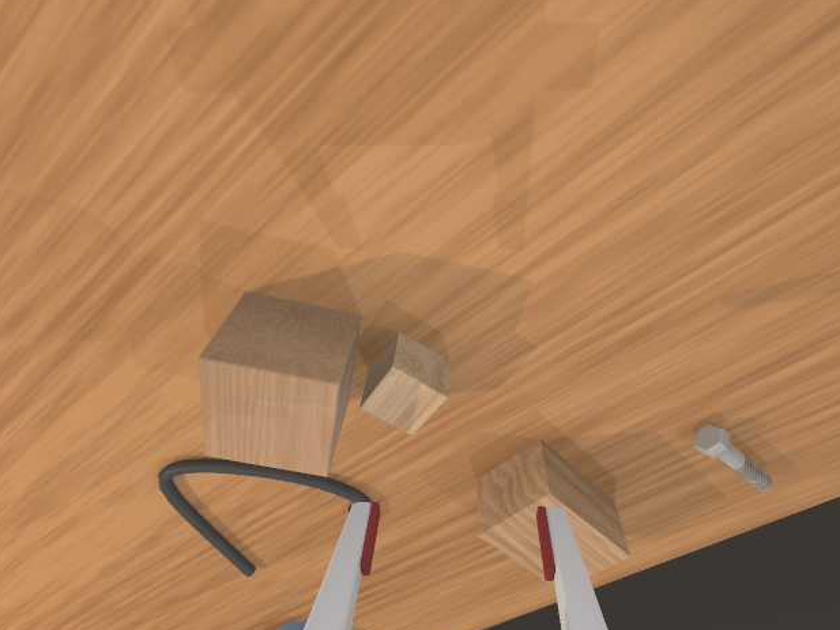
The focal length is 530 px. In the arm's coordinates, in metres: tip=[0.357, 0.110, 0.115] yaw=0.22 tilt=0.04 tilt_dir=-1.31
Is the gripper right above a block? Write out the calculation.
Block: at (406, 384)
Where the gripper would land: (459, 355)
Gap right in the picture: about -0.019 m
Gap up in the picture: about 0.003 m
Picture right, in the arm's axes = (cos(yaw), sin(yaw)) = (cos(0.22), sin(0.22)) = (0.976, 0.218)
Picture up, in the arm's axes = (-sin(yaw), cos(yaw)) = (-0.218, 0.976)
Move = gap right * picture right + gap up * picture up = -0.019 * (0.976, 0.218) + 0.003 * (-0.218, 0.976) = (-0.019, -0.001) m
Target = tip + move = (0.357, 0.110) + (-0.019, -0.001) = (0.338, 0.109) m
Distance to move = sqrt((-0.019)^2 + (-0.001)^2) = 0.019 m
Lined up (within 0.02 m)? 0.019 < 0.02, so yes
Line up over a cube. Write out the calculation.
Cube: at (278, 384)
Where the gripper would land: (459, 355)
Gap right in the picture: about -0.057 m
Gap up in the picture: about 0.019 m, ignoring height (the point only appears below the landing spot because of the viewpoint)
Picture right, in the arm's axes = (cos(yaw), sin(yaw)) = (cos(0.22), sin(0.22)) = (0.976, 0.218)
Picture up, in the arm's axes = (-sin(yaw), cos(yaw)) = (-0.218, 0.976)
Move = gap right * picture right + gap up * picture up = -0.057 * (0.976, 0.218) + 0.019 * (-0.218, 0.976) = (-0.060, 0.006) m
Target = tip + move = (0.357, 0.110) + (-0.060, 0.006) = (0.297, 0.116) m
Distance to move = sqrt((-0.060)^2 + 0.006^2) = 0.060 m
Already lined up (within 0.02 m)? 0.060 >= 0.02, so no
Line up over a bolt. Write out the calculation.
Bolt: at (719, 446)
Where the gripper would land: (459, 355)
Gap right in the picture: about 0.109 m
Gap up in the picture: about -0.037 m
Picture right, in the arm's axes = (cos(yaw), sin(yaw)) = (cos(0.22), sin(0.22)) = (0.976, 0.218)
Picture up, in the arm's axes = (-sin(yaw), cos(yaw)) = (-0.218, 0.976)
Move = gap right * picture right + gap up * picture up = 0.109 * (0.976, 0.218) + (-0.037) * (-0.218, 0.976) = (0.114, -0.012) m
Target = tip + move = (0.357, 0.110) + (0.114, -0.012) = (0.471, 0.098) m
Distance to move = sqrt(0.114^2 + (-0.012)^2) = 0.115 m
Already lined up (within 0.02 m)? 0.115 >= 0.02, so no
